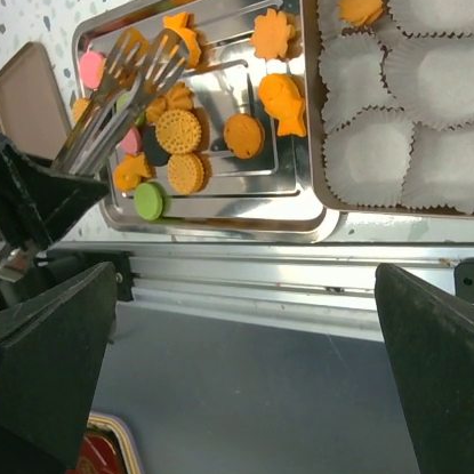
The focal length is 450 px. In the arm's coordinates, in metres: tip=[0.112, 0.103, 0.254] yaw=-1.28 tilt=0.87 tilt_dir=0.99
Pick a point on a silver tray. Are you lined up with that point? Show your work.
Silver tray: at (256, 199)
Spot straight below the gripper: (443, 180)
Offset right in the picture ≈ -0.177 m
Offset up in the picture ≈ -0.037 m
Picture right, in the arm's axes = (cos(yaw), sin(yaw)) = (cos(-1.28), sin(-1.28)) = (0.287, -0.958)
Picture up, in the arm's axes = (-sin(yaw), cos(yaw)) = (0.958, 0.287)
Move = offset right × picture right + offset up × picture up = -0.177 × (0.287, -0.958) + (-0.037) × (0.958, 0.287) = (-0.086, 0.159) m
New position = tip + move = (0.112, 0.103) + (-0.086, 0.159) = (0.026, 0.262) m
Distance to move = √((-0.086)² + 0.159²) = 0.181 m
Lined up (within 0.02 m)? 0.181 ≥ 0.02, so no
